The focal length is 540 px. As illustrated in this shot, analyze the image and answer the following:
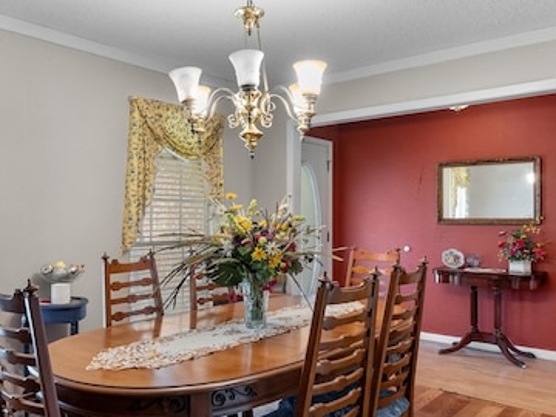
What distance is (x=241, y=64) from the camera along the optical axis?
7.70 ft

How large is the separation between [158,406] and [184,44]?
2.80 m

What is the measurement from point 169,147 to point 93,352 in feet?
7.82

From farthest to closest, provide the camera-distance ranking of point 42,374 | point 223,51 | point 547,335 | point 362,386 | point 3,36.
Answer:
point 547,335 > point 223,51 > point 3,36 > point 362,386 > point 42,374

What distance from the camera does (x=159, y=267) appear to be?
4253mm

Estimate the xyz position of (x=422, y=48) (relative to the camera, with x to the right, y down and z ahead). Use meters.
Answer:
(1.04, -1.16, 4.00)

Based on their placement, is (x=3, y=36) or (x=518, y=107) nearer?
(x=3, y=36)

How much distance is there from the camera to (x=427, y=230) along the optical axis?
5.73 m

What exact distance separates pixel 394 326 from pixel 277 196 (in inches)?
113

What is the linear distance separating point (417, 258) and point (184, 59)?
323 centimetres

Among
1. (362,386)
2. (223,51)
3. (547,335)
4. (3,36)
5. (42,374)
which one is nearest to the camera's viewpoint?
(42,374)

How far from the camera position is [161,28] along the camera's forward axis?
11.4ft

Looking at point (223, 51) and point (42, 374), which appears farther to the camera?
point (223, 51)

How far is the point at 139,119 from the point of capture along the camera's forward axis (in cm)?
399

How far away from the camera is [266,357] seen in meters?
2.04

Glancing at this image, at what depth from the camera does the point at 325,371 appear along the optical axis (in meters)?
1.78

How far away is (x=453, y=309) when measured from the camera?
5589 millimetres

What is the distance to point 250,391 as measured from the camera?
1819 millimetres

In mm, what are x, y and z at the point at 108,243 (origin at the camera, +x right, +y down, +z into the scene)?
(-1224, 251, 3829)

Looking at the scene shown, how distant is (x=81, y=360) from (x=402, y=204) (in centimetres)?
449

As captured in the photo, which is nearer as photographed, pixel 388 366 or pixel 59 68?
pixel 388 366

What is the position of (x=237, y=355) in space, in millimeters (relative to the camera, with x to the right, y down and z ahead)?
(-159, 564, 2052)

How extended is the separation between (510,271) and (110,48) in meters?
3.90
